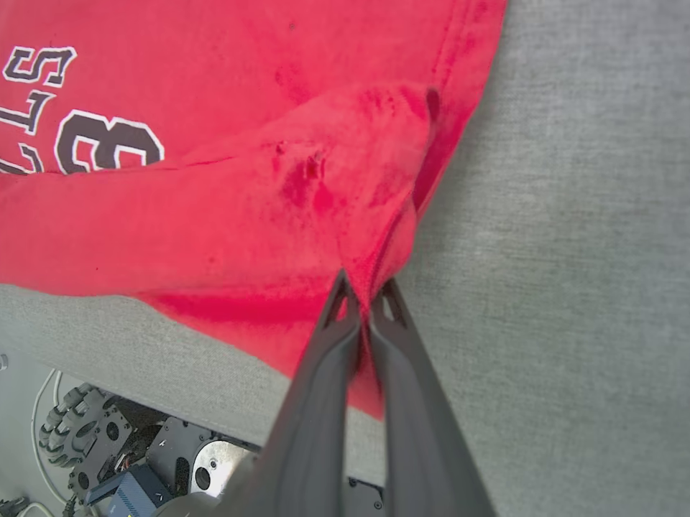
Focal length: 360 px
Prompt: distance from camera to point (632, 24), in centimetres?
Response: 10.5 cm

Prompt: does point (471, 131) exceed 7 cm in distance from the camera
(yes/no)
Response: yes

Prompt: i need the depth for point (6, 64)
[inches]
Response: 8.5 in

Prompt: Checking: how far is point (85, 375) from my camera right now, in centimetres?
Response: 21.7 cm

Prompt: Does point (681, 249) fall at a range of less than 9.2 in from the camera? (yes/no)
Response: yes

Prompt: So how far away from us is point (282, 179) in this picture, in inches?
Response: 5.2 in

